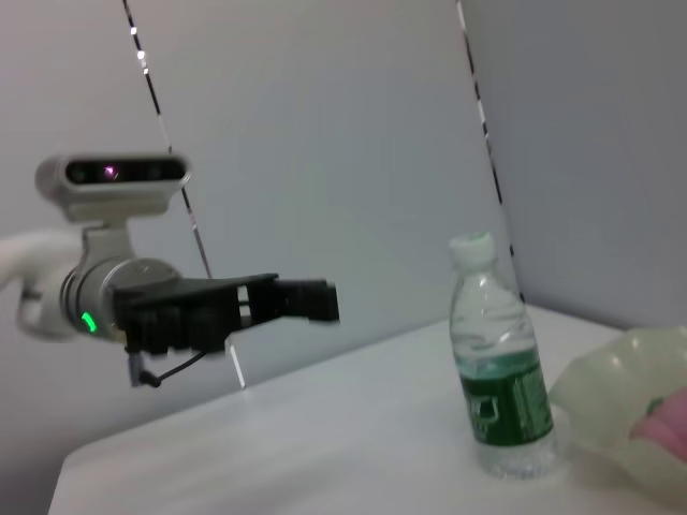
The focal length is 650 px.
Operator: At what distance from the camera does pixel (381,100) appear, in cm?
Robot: Roughly 83.1 cm.
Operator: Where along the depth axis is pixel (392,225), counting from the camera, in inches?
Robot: Roughly 33.7 in.
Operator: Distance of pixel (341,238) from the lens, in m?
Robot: Roughly 0.842 m.
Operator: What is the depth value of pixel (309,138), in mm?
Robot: Roughly 813 mm.
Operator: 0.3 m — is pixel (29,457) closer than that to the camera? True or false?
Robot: False.
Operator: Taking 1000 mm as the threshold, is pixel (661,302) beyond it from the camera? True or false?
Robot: False.
